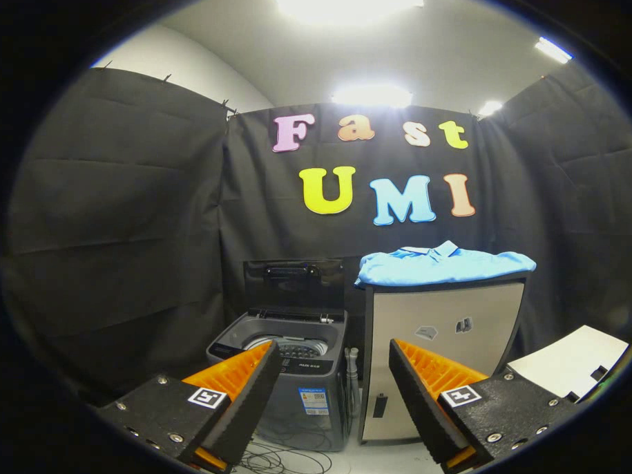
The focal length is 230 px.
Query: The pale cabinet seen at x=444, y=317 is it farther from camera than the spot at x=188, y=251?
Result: no
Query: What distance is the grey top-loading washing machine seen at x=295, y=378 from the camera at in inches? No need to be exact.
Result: 17
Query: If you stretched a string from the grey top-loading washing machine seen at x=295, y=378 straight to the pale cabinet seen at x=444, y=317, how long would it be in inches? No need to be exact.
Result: 14
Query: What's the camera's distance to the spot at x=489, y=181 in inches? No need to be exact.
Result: 42
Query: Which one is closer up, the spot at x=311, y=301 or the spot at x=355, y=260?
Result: spot at x=311, y=301
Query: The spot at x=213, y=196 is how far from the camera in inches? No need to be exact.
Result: 46
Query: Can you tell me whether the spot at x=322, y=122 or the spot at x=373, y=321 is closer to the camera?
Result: spot at x=373, y=321
